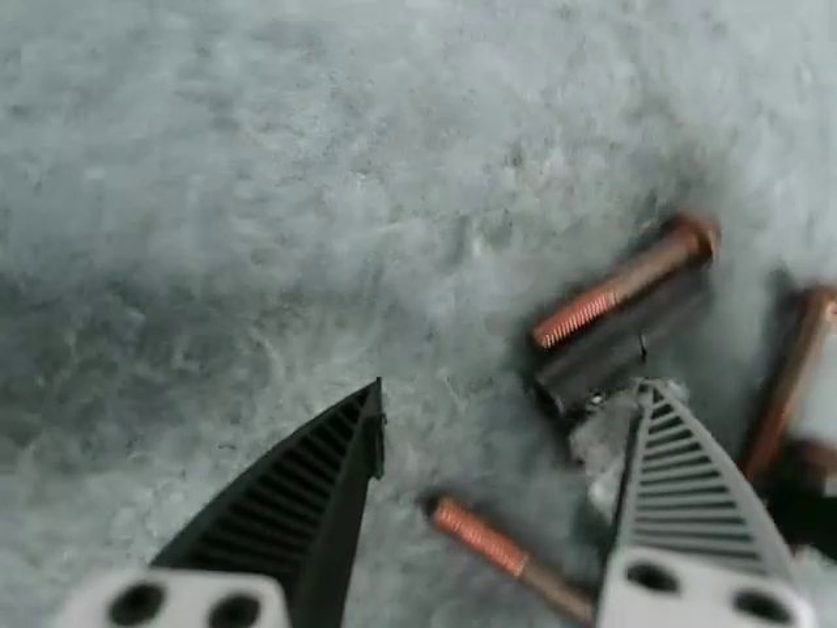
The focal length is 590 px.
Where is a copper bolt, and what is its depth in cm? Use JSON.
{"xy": [693, 236], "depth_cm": 19.0}
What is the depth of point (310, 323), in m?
0.166
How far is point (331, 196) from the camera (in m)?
0.173
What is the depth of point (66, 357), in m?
0.150
